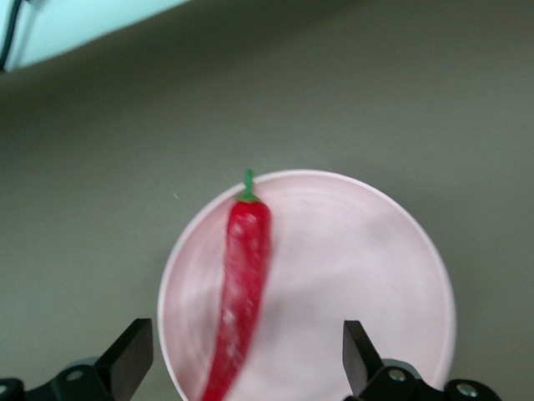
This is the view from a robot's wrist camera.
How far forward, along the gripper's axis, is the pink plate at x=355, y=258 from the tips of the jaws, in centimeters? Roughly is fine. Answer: 8 cm
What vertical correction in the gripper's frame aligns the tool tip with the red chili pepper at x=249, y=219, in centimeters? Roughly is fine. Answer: 5 cm up
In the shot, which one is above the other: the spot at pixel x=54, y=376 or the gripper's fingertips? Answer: the gripper's fingertips
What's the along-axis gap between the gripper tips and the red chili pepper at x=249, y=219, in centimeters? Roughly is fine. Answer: 5 cm
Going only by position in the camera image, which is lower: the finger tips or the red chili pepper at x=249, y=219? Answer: the finger tips
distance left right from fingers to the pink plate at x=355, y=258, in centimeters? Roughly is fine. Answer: 7 cm right
